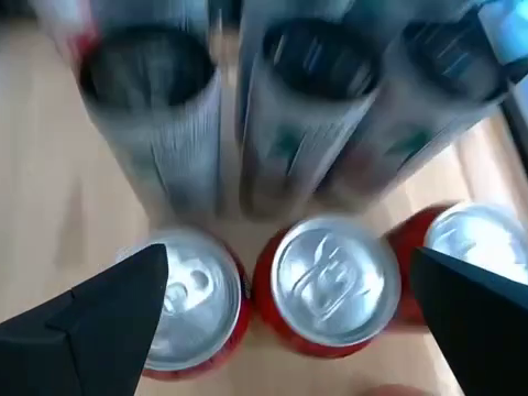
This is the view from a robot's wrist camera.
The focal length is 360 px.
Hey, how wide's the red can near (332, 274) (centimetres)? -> Roughly 6 cm
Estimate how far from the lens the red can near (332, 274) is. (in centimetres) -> Roughly 15 cm
